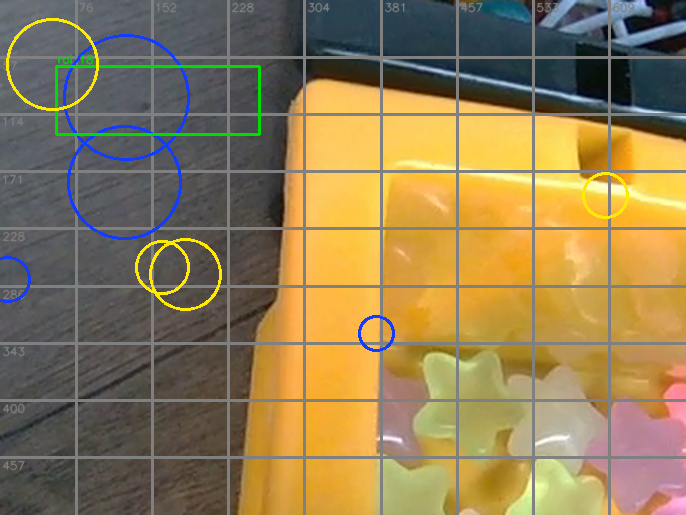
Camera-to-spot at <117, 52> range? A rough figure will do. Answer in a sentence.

The distance from the camera to the spot at <117, 52> is 17cm.

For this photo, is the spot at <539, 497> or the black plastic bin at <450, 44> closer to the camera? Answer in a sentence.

Comparing the spot at <539, 497> and the black plastic bin at <450, 44>, the smaller distance from the camera belongs to the black plastic bin at <450, 44>.

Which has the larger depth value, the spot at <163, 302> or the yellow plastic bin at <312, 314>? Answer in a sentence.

In this photo, of the spot at <163, 302> and the yellow plastic bin at <312, 314>, the more distant one is the spot at <163, 302>.

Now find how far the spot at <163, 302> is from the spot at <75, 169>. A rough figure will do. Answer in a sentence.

Between the spot at <75, 169> and the spot at <163, 302>, the distance is 3cm.

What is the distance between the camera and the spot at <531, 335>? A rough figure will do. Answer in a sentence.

The spot at <531, 335> appears at a camera distance of 14cm.

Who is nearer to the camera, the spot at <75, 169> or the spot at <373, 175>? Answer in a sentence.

Between the spot at <75, 169> and the spot at <373, 175>, the one that comes first in depth is the spot at <373, 175>.

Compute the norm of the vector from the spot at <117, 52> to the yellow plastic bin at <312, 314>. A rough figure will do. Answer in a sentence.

A string stretched from the spot at <117, 52> to the yellow plastic bin at <312, 314> would measure 11cm.

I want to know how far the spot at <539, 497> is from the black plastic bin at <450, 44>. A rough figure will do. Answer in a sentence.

In the real scene, the spot at <539, 497> and the black plastic bin at <450, 44> are separated by 9cm, point to point.

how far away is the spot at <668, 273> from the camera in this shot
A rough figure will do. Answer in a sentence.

Measured from the camera, the spot at <668, 273> is 11cm away.

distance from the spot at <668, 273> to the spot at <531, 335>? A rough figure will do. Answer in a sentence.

Between the spot at <668, 273> and the spot at <531, 335>, the distance is 3cm.

